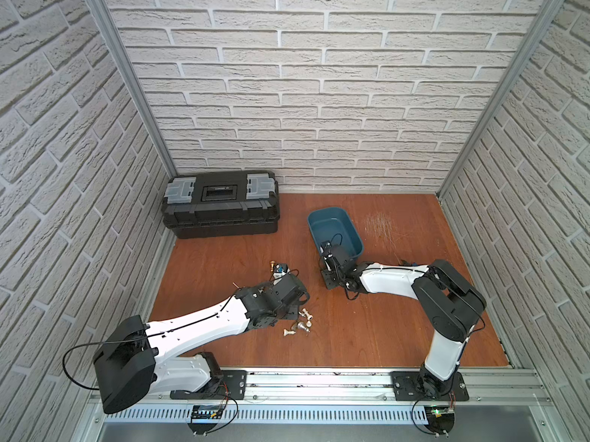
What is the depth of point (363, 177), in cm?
121.5
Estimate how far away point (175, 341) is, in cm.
45.0
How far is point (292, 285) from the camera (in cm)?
61.5
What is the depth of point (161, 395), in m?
0.736
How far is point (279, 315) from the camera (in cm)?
64.5
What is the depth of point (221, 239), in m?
1.067
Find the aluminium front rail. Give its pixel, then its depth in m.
(270, 387), 0.770 m
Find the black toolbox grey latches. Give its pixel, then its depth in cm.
(231, 203), 95.4 cm
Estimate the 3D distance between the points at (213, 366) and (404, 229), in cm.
84.4
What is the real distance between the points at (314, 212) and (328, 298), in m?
0.334
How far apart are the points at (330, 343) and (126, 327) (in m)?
0.579
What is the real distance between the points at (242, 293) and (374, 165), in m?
0.828
